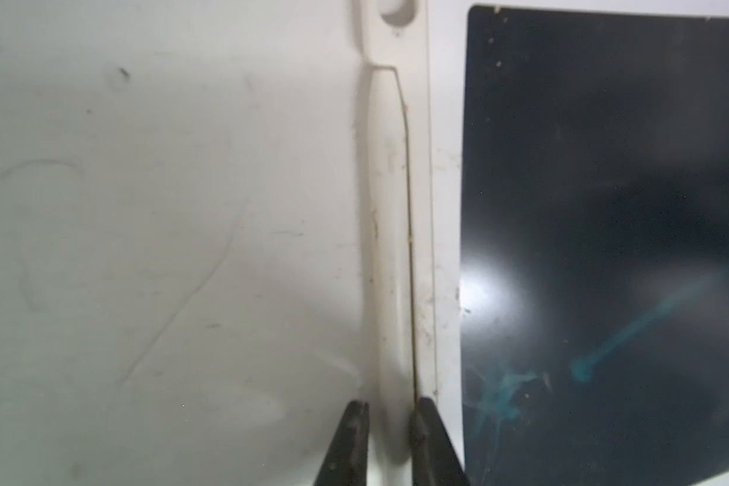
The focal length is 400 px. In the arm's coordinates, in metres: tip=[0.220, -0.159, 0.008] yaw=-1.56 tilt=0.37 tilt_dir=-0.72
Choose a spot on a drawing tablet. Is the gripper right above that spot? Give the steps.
Drawing tablet: pixel (720, 189)
Where the gripper would land: (390, 414)
Error right in the picture ≈ 0.097 m
Error up in the picture ≈ 0.048 m
Picture right, in the arm's axes = (cos(yaw), sin(yaw)) = (cos(-1.56), sin(-1.56)) = (0.011, -1.000)
Picture up, in the arm's axes = (-sin(yaw), cos(yaw)) = (1.000, 0.011)
Move = error right · picture right + error up · picture up = 0.097 · (0.011, -1.000) + 0.048 · (1.000, 0.011) = (0.049, -0.096) m
Goal = tip + move = (0.220, -0.159) + (0.049, -0.096) = (0.269, -0.255) m
Length of the move = √(0.049² + (-0.096)²) = 0.108 m
Lined up (within 0.02 m)? 0.108 ≥ 0.02, so no
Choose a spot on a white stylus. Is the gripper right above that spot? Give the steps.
White stylus: pixel (390, 214)
Where the gripper would land: (390, 414)
Error right in the picture ≈ 0.001 m
Error up in the picture ≈ 0.047 m
Picture right, in the arm's axes = (cos(yaw), sin(yaw)) = (cos(-1.56), sin(-1.56)) = (0.011, -1.000)
Picture up, in the arm's axes = (-sin(yaw), cos(yaw)) = (1.000, 0.011)
Move = error right · picture right + error up · picture up = 0.001 · (0.011, -1.000) + 0.047 · (1.000, 0.011) = (0.047, 0.000) m
Goal = tip + move = (0.220, -0.159) + (0.047, 0.000) = (0.267, -0.159) m
Length of the move = √(0.047² + 0.000²) = 0.047 m
Lined up (within 0.02 m)? 0.047 ≥ 0.02, so no
